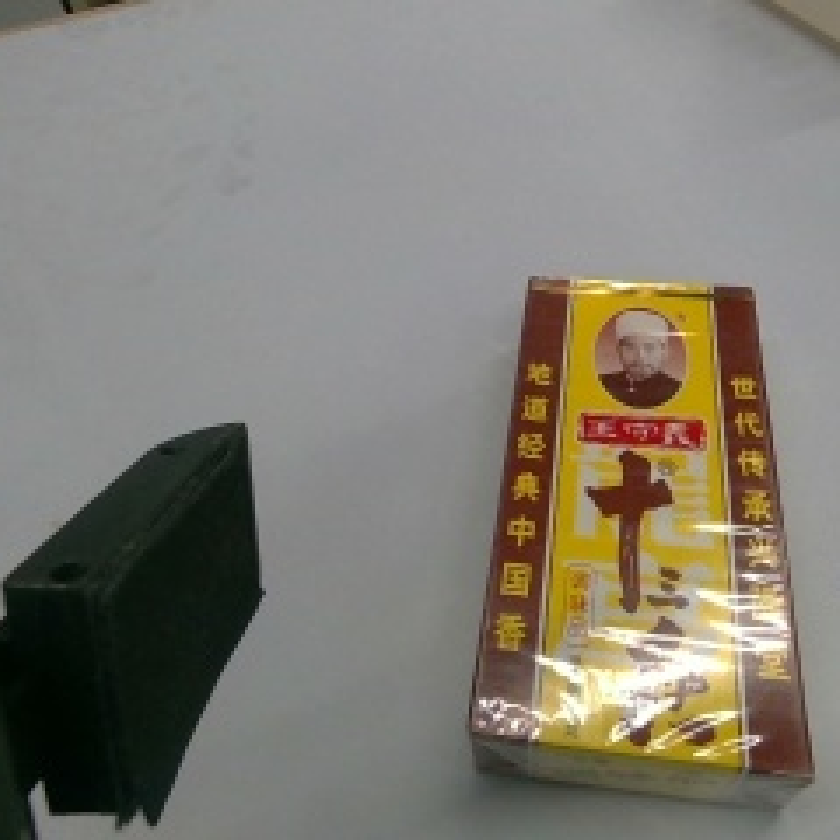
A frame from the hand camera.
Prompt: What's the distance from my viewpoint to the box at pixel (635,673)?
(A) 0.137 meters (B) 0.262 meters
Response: A

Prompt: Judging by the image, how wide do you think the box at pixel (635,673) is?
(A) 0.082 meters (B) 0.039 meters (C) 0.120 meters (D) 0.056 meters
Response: D

